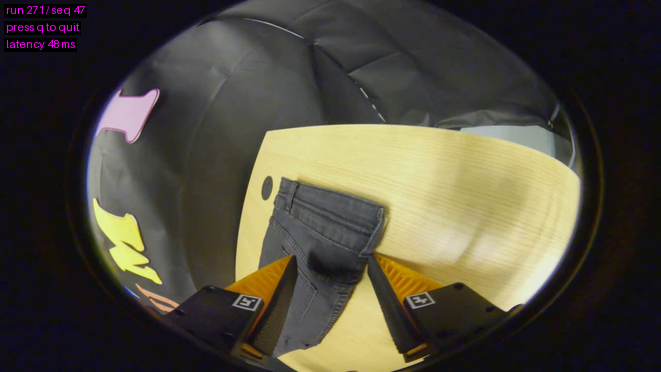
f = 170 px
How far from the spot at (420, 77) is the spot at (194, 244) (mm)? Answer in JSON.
{"estimate_mm": 1072}
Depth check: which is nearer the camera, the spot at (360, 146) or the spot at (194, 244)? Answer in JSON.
{"estimate": "spot at (360, 146)"}
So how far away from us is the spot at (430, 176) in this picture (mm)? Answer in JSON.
{"estimate_mm": 108}
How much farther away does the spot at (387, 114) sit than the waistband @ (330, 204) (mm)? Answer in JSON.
{"estimate_mm": 591}
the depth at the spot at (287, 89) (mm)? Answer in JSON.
{"estimate_mm": 421}
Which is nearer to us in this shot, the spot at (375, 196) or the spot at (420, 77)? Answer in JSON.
{"estimate": "spot at (375, 196)"}
